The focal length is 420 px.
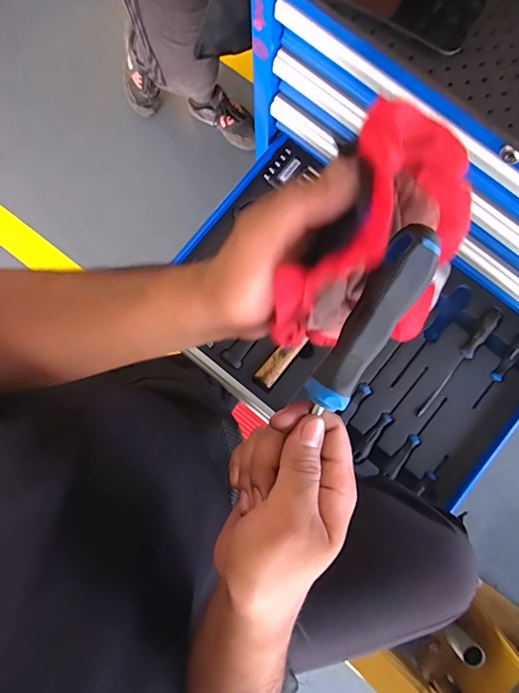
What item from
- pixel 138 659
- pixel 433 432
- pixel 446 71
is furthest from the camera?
pixel 433 432

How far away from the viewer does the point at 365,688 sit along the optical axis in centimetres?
118.3

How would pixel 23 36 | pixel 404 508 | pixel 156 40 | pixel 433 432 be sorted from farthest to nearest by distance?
pixel 23 36 → pixel 156 40 → pixel 433 432 → pixel 404 508

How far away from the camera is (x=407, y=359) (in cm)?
69.3

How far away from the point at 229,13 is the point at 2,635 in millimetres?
849

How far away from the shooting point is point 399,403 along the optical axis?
681 millimetres

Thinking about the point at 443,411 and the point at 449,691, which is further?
the point at 449,691

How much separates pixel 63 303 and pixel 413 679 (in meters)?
1.40

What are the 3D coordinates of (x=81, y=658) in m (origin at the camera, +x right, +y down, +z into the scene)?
(-0.086, 0.152, 0.202)

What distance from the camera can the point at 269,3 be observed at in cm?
49.1

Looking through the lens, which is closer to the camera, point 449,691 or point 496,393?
point 496,393

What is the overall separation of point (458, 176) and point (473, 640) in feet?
4.46

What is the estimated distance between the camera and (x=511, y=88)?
40.9cm

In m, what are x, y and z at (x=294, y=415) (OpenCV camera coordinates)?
(0.020, 0.040, 0.242)

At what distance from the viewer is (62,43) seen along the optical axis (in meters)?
1.42

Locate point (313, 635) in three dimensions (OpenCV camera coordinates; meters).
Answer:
(0.058, 0.310, 0.446)

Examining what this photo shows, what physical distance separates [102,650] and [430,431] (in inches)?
22.93

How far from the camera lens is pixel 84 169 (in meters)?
1.72

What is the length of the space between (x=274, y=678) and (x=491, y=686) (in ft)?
4.03

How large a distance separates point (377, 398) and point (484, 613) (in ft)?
3.14

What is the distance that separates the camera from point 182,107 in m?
1.64

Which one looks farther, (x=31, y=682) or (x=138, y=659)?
(x=138, y=659)

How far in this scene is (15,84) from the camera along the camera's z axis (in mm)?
1463
